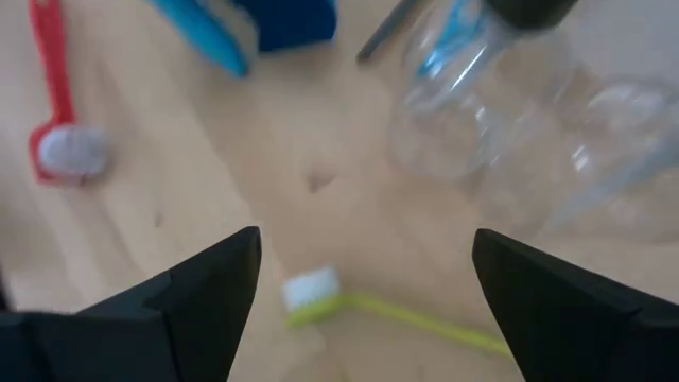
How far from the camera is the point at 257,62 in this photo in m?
0.286

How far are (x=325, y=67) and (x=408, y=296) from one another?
0.191 m

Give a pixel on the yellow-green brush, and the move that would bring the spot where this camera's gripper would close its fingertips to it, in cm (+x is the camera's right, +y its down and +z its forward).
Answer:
(371,304), offset (1.2, 6.1, 12.9)

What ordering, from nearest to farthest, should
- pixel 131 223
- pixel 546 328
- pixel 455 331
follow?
pixel 546 328, pixel 455 331, pixel 131 223

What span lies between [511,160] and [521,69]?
7.8 cm

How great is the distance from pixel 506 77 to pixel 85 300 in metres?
0.369

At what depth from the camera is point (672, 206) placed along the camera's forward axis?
0.825ft

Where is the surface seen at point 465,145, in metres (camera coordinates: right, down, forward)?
(0.098, -0.033, 0.265)

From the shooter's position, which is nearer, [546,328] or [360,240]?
[546,328]

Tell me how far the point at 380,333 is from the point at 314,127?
0.161m

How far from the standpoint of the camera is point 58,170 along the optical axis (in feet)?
0.806

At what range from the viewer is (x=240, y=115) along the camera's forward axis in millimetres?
278

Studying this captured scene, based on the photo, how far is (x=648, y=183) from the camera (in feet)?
0.837

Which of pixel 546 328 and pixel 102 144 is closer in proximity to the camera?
pixel 546 328

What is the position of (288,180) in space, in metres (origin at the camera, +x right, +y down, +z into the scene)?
(-0.039, -0.006, 0.266)

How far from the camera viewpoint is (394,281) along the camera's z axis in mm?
248

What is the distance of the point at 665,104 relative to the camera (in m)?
0.265

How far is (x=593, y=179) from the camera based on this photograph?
10.10 inches
